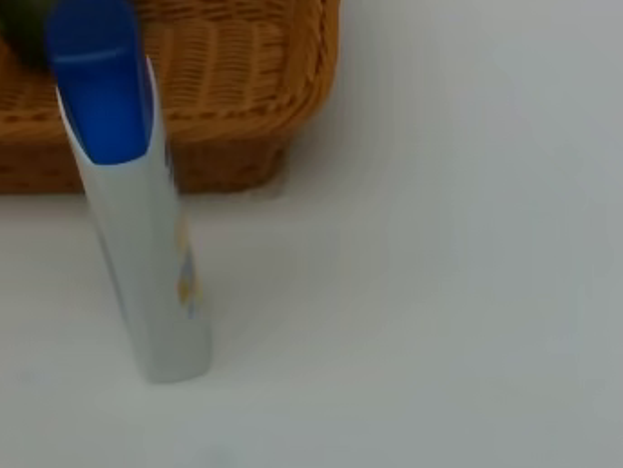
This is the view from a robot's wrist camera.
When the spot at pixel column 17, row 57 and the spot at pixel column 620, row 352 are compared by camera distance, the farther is the spot at pixel column 17, row 57.
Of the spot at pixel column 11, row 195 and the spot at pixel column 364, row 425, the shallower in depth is the spot at pixel column 364, row 425.
